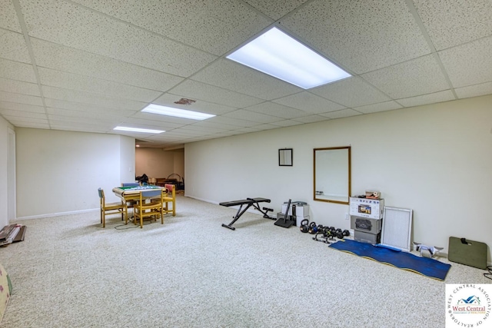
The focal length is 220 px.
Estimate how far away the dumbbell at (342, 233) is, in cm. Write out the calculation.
Opposite edges: (334, 232), (350, 235)
Real size ~ 29.4 cm
Size in the image = sqrt((350 - 334)**2 + (235 - 232)**2) = 16 px
Distance = focal length * real size / size in the image = 220 * 29.4 / 16 = 404.2 cm
